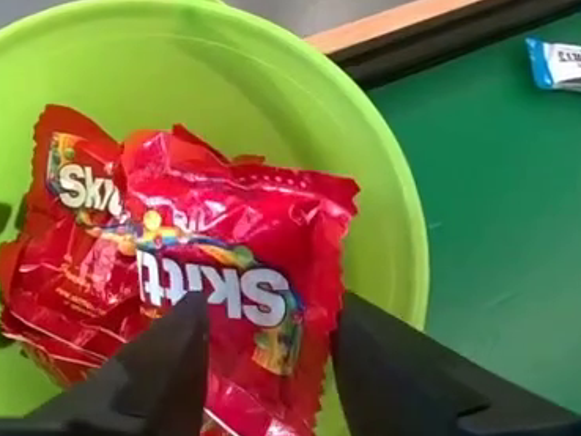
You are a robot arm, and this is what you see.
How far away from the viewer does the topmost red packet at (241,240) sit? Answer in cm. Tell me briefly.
It's about 10.9 centimeters away.
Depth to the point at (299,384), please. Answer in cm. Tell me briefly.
It's about 10.5 centimeters away.
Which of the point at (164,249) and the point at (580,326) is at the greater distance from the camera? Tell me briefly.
It would be the point at (580,326).
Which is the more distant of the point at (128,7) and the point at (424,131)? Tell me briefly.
The point at (424,131), by depth.
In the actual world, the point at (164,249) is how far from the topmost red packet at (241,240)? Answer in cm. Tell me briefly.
1.9 centimeters
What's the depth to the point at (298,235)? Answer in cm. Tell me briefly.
About 10.7 centimeters from the camera.
